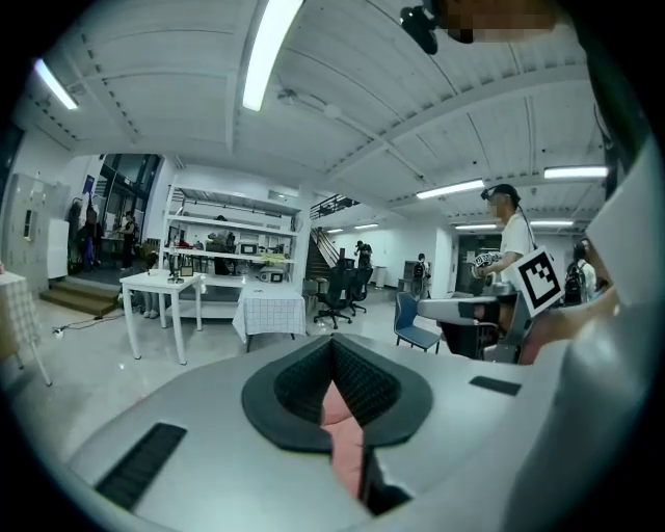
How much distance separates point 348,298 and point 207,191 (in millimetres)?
2650

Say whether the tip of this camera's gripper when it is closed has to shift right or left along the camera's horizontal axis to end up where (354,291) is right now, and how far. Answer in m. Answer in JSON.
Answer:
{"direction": "right", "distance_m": 0.490}

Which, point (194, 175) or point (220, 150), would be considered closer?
point (220, 150)

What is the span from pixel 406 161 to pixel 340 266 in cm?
203.7

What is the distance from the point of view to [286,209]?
238.7 centimetres

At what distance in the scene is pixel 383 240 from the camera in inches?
216.32

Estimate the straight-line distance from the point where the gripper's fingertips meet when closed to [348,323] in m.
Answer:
2.679

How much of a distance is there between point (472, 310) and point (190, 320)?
8.915ft

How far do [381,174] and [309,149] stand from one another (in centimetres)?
148.3

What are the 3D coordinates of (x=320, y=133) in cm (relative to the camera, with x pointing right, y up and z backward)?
(-12.5, 184.3, -189.2)

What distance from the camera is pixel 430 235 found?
429.5 centimetres

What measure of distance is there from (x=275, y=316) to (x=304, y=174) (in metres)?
2.655

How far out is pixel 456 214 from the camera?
4010 mm

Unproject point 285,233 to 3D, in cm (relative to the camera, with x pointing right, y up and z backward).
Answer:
(-64.6, 40.4, -222.8)

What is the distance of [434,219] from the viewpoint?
4.182 m

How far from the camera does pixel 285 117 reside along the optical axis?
5.185 ft

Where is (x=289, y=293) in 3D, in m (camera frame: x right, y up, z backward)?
(-0.467, -0.385, -1.777)

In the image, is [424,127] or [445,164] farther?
[445,164]

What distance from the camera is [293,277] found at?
2.799 metres

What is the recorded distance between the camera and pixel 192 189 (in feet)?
5.041

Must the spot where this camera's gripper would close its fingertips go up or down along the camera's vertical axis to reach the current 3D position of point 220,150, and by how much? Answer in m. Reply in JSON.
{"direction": "up", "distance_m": 1.907}

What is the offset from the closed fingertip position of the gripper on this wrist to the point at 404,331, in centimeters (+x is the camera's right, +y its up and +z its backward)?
(76.4, -67.8, -131.7)

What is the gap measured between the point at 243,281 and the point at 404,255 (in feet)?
15.441

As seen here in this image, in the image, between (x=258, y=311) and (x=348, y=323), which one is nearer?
(x=258, y=311)

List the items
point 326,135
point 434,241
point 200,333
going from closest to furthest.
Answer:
1. point 200,333
2. point 326,135
3. point 434,241

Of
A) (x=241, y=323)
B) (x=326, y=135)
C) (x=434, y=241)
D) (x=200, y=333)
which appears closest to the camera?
(x=241, y=323)

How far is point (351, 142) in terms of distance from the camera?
2.037 metres
